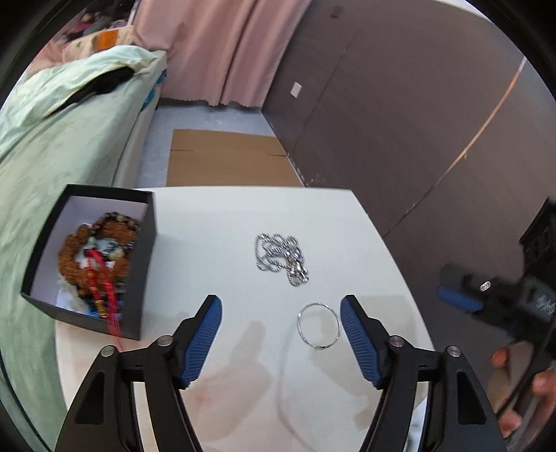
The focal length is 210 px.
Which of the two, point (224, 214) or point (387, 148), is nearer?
point (224, 214)

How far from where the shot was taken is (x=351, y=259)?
0.276 meters

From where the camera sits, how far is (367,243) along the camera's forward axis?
12.03 inches

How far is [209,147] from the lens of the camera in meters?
1.020

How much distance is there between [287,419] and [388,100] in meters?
0.883

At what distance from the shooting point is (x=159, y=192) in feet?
0.748

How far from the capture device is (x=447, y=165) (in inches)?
17.53

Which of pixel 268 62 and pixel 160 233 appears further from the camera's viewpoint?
pixel 268 62

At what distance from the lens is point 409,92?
48.9 centimetres

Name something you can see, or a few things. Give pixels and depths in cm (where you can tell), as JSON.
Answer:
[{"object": "dark wall", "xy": [399, 114], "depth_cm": 55.2}, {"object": "pale green cover", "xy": [52, 146]}, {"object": "thin silver bangle", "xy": [318, 325]}, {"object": "white table", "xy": [215, 222], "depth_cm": 23.4}, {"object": "black box", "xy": [128, 313], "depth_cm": 11.0}]

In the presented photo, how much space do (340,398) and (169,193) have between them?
0.976ft

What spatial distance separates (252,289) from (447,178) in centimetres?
60.9

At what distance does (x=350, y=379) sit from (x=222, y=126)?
141.5 centimetres

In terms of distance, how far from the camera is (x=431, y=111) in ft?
1.462

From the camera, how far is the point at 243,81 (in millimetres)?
1176

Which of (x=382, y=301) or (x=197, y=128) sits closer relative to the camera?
(x=382, y=301)

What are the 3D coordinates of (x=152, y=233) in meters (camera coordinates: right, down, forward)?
(-0.119, -0.008, 0.174)

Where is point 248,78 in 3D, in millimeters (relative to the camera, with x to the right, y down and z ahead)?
(-214, -1138, 1157)
